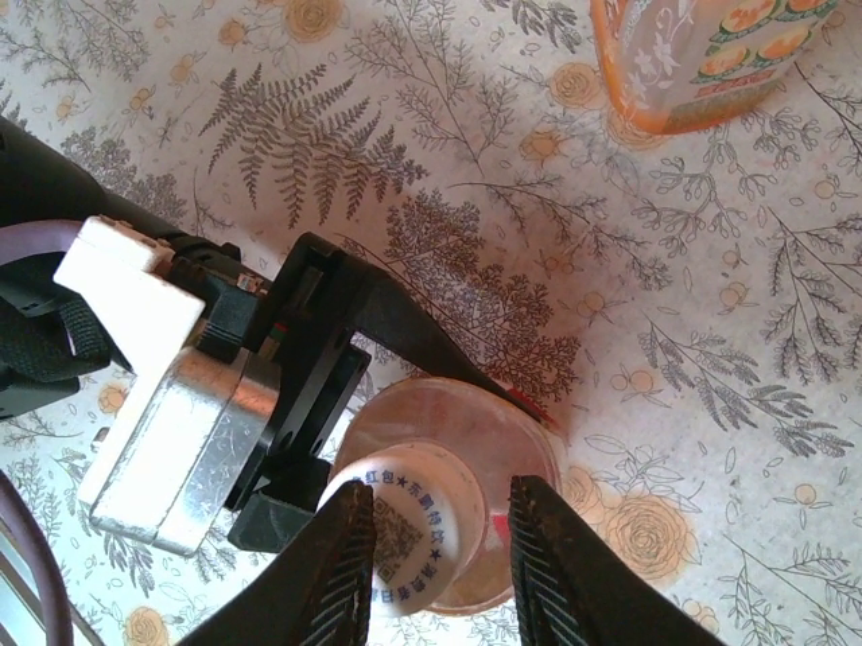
(1) Measured from the gripper fingertips, where does the orange bottle sit? Use inches and the camera axes x forward, y right, z down, and give x, y, z.
Solution: (4.0, 3.7, -5.2)
